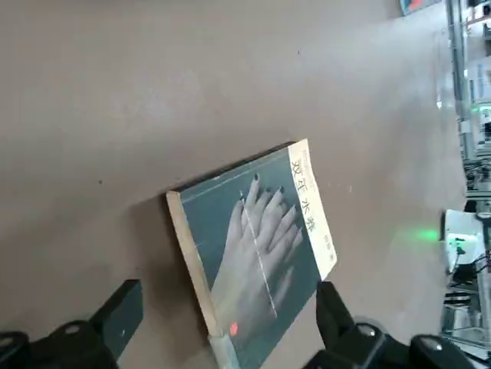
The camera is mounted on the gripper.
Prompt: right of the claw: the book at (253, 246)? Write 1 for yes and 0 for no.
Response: 1

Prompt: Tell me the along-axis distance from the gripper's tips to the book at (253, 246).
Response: 10.0 cm

